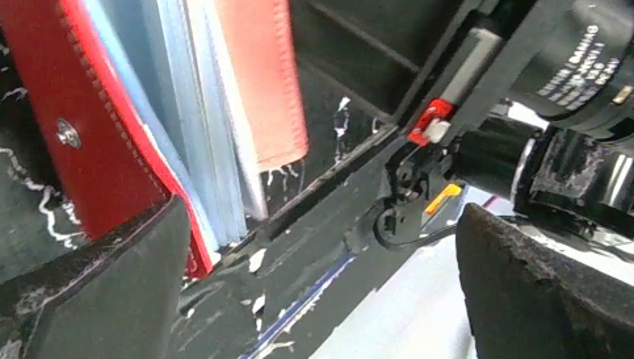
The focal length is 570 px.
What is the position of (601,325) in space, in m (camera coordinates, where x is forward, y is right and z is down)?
(0.073, 0.037, 0.019)

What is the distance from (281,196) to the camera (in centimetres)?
30.6

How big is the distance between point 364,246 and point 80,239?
0.743ft

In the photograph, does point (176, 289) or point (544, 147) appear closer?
point (176, 289)

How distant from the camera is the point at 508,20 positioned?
0.185 m

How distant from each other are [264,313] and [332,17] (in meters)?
0.192

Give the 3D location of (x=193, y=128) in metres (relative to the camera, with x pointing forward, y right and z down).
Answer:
(0.149, -0.032, -0.014)

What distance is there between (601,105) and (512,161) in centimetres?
22.0

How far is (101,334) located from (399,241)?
351 mm

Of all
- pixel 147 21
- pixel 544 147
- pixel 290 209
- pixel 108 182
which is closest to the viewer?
pixel 147 21

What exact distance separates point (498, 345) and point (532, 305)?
0.023 meters

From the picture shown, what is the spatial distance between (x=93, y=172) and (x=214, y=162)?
0.121 ft

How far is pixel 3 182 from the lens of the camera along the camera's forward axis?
0.180 metres

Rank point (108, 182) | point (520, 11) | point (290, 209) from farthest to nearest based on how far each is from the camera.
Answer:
point (290, 209), point (520, 11), point (108, 182)

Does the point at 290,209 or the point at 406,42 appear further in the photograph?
the point at 290,209

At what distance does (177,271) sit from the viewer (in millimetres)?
147

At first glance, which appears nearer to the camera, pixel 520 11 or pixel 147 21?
pixel 147 21

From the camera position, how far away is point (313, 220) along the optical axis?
0.339 metres

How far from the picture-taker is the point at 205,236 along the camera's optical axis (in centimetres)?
16.2

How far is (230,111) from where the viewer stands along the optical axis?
6.04 inches

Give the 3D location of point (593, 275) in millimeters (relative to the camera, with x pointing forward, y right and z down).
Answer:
(98, 48, 16)

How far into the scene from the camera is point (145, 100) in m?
0.142

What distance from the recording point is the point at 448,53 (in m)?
0.194
